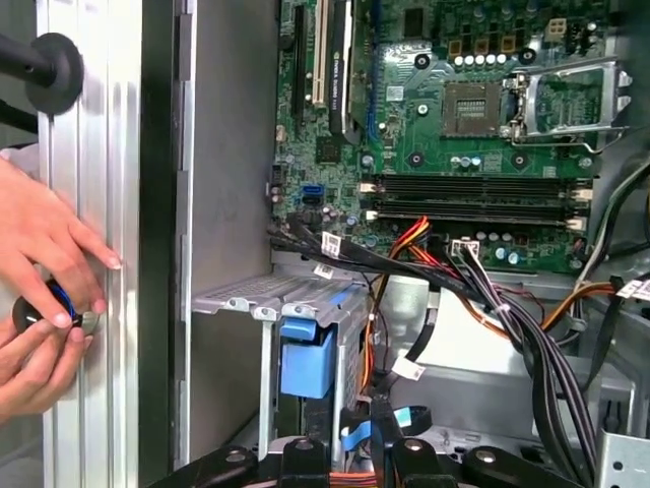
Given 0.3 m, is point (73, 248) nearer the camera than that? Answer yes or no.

no

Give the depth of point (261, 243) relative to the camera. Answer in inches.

About 13.3 in.

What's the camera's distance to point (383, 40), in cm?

Estimated at 31.4 cm.

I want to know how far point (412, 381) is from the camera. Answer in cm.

I'd estimate 34.3 cm.

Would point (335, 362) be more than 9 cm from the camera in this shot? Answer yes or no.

yes

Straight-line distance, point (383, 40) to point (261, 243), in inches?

My estimate is 7.4 in.

